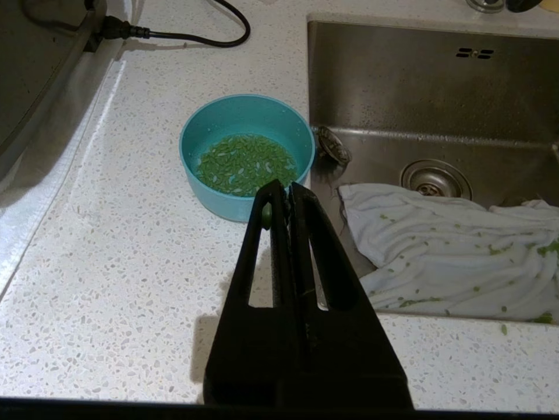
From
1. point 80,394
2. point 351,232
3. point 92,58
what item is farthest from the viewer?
point 351,232

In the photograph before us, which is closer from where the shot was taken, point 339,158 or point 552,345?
point 552,345

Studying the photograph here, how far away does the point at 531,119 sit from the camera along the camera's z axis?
0.625 meters

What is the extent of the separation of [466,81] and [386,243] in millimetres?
266

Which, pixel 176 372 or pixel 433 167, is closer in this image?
pixel 176 372

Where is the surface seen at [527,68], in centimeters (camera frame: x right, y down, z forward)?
(34.6, -19.8, 54.8)

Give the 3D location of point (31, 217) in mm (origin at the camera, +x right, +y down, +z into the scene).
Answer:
(-208, 6, 296)

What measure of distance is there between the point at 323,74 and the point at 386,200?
0.672 ft

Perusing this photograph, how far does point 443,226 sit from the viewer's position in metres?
0.553

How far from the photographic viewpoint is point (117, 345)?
0.835ft

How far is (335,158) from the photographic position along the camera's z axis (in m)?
0.591

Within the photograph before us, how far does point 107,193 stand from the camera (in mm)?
316

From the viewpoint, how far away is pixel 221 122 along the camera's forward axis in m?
0.316

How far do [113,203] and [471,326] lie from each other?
0.995ft

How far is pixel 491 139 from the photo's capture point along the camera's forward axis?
0.656m

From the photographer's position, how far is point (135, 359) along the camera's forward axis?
0.822ft

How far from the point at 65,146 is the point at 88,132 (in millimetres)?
25

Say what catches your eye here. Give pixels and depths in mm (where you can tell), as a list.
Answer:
- power cord (179,35)
- bowl (247,154): 321 mm
